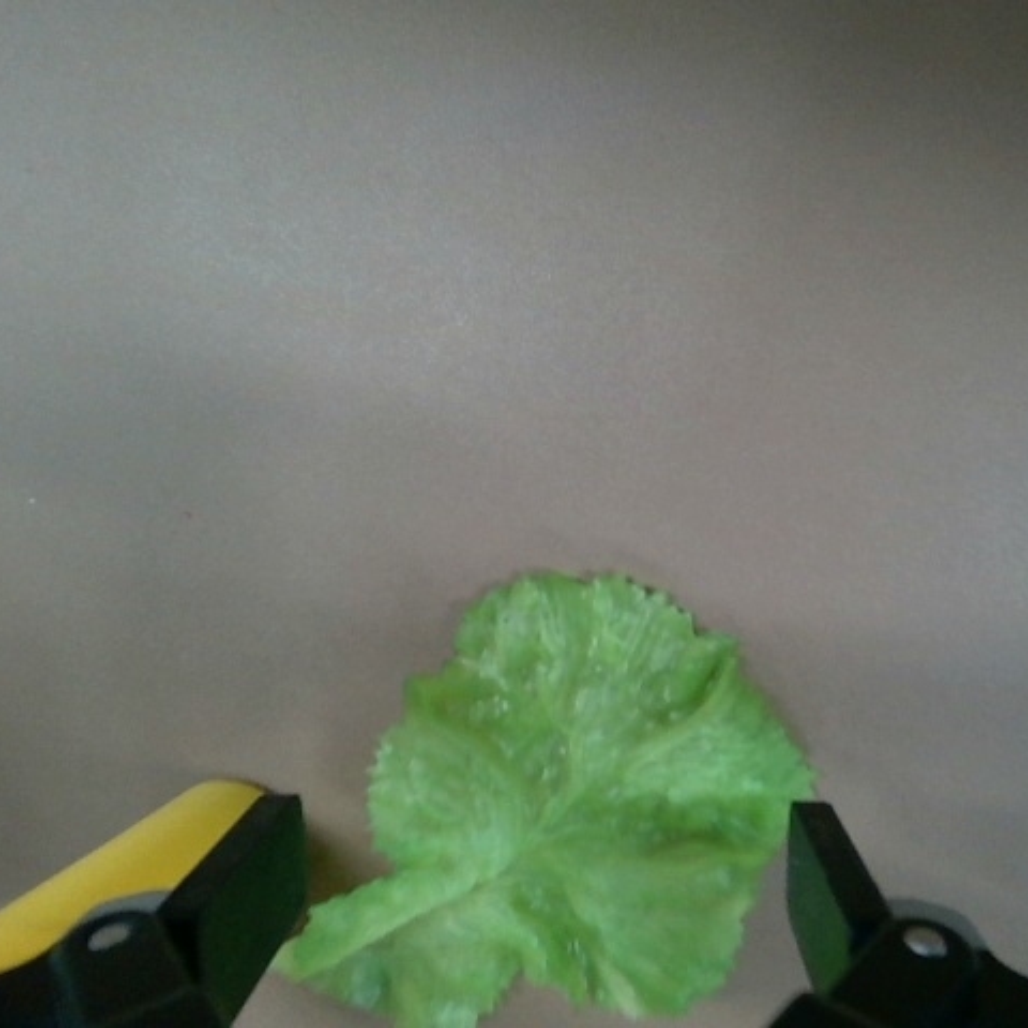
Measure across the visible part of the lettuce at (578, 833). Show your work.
Physical size ≈ 10.9 cm
Opposite edges: (380, 739), (747, 915)
Apparent size = sqrt((747 - 380)^2 + (915 - 739)^2) = 407 px
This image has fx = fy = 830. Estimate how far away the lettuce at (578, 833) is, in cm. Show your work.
Depth = focal length * physical size / apparent size = 830 * 10.9 / 407 = 22.2 cm
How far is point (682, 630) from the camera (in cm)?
23.5
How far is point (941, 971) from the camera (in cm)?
9.8
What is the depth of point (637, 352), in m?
0.236
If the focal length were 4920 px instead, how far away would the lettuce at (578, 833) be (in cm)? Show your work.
Depth = focal length * physical size / apparent size = 4920 * 10.9 / 407 = 131.8 cm
